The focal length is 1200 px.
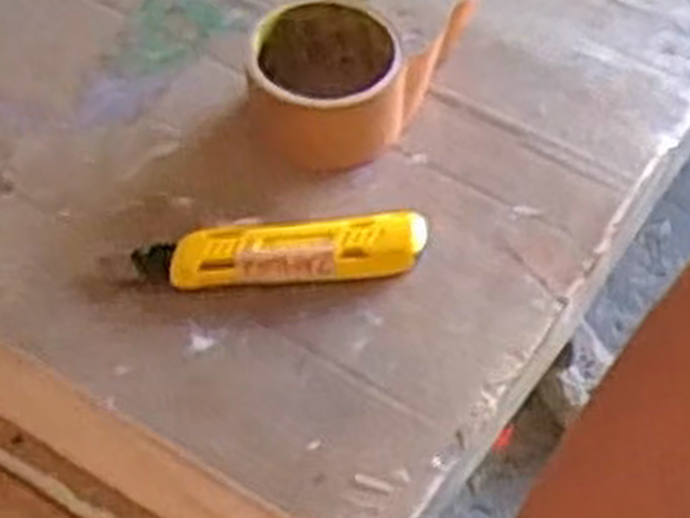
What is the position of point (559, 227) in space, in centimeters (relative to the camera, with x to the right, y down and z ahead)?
(11.6, -1.7, 64.6)

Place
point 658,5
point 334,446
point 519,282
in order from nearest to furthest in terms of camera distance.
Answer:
point 334,446
point 519,282
point 658,5

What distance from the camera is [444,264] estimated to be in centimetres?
62.7

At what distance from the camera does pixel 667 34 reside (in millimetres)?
745

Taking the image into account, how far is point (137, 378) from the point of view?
58.5cm

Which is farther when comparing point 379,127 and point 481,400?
point 379,127

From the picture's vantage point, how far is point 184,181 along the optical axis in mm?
666

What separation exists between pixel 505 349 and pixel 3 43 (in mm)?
357

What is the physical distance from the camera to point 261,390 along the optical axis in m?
0.58

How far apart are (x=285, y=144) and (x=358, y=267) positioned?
108 millimetres

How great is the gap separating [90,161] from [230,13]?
5.65 inches

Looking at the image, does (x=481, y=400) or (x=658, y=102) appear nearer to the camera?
(x=481, y=400)

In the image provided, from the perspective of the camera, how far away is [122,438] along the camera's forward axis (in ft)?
1.69

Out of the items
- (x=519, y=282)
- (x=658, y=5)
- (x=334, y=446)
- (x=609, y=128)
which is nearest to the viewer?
(x=334, y=446)

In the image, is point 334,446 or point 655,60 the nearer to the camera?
point 334,446

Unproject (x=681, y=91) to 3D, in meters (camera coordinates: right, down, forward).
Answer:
(0.199, -0.098, 0.713)

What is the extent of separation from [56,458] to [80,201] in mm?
185

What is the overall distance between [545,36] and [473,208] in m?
0.15

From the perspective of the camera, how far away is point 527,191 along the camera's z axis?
2.176 feet

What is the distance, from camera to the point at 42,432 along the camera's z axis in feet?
1.70

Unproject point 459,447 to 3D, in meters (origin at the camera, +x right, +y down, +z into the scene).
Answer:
(0.054, 0.089, 0.563)

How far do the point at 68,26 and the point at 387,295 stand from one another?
0.28 metres

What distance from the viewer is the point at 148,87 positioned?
2.313ft
